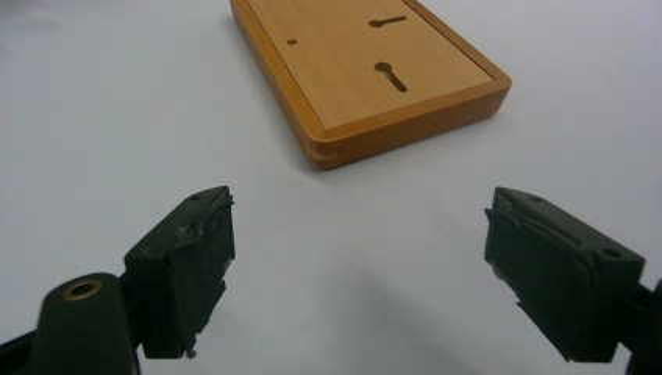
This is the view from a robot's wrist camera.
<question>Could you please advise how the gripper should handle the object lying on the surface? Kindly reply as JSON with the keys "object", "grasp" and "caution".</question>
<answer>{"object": "flat wooden piece with keyhole-shaped slots", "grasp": "close the jaws on two opposite side edges, if they open wide enough", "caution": "grip gently to avoid marking the wood, and keep it level while lifting"}</answer>
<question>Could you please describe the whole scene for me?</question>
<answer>A brown wooden piece with rounded corners, two keyhole-shaped slots and a small round hole lies on a plain, pale surface, partly cut off by the top of the view. Two dark gripper jaws with rough, worn-looking pads reach in from the lower left and right, open and holding nothing. Soft shadows fall across the otherwise empty surface.</answer>
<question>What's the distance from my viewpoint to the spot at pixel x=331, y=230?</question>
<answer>Its depth is about 16 cm.</answer>
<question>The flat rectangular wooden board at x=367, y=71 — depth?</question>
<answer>I'd say 19 cm.</answer>
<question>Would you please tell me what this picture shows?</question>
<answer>The picture shows a flat wooden piece with keyhole-shaped slots lying on a pale surface, with two dark gripper jaws in the foreground.</answer>
